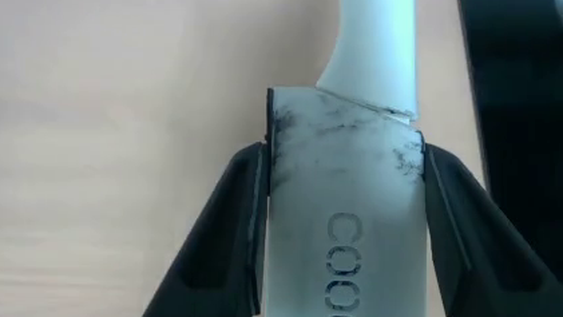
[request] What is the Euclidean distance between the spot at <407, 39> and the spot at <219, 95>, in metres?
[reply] 0.197 metres
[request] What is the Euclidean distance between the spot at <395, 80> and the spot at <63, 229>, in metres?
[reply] 0.238 metres
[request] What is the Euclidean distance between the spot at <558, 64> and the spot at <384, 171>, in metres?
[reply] 0.242 metres
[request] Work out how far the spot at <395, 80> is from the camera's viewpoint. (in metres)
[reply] 0.141 metres
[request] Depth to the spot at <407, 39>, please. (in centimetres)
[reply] 14.5 centimetres
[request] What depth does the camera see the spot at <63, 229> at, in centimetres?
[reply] 28.5 centimetres
